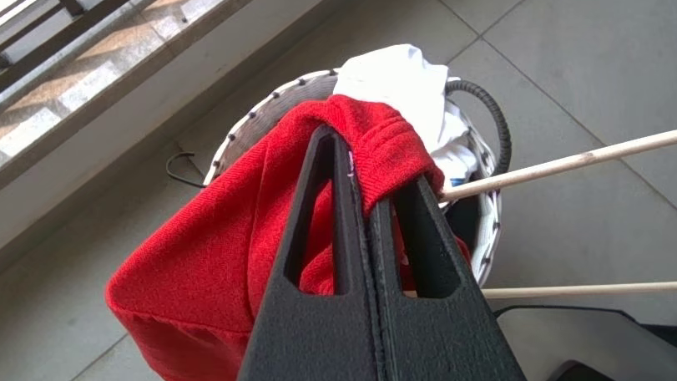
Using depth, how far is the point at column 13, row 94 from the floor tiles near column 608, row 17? Around 112 cm, point to point.
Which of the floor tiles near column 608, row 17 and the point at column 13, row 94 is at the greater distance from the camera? the floor tiles near column 608, row 17
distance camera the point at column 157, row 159 Close to 106 cm.
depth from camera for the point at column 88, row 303 That's 99 cm.
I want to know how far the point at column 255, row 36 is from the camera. About 99 cm from the camera.
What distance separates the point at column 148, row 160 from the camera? The point at column 148, row 160 sits about 106 cm away.
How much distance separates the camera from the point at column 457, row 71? Somewhere near 110 cm.
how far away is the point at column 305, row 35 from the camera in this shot It's roughly 113 cm from the lens.
